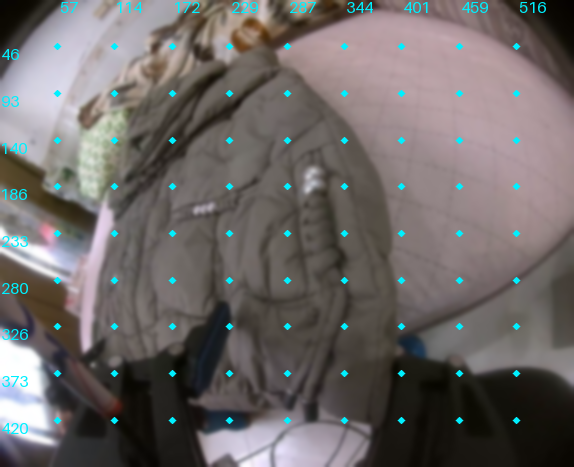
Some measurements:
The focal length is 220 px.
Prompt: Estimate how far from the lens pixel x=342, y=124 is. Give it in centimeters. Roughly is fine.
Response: 12

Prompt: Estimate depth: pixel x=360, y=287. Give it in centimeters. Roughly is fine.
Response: 9

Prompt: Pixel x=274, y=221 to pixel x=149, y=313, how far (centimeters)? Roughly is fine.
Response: 17

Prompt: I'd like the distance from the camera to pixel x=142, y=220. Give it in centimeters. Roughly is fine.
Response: 28

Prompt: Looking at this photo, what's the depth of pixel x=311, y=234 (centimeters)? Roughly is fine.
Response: 10

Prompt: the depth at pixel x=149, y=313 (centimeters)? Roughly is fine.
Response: 18

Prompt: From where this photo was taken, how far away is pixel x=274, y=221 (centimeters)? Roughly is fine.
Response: 12

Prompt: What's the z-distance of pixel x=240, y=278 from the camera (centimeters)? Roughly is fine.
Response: 12

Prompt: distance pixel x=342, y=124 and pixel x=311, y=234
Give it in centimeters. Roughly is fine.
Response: 8

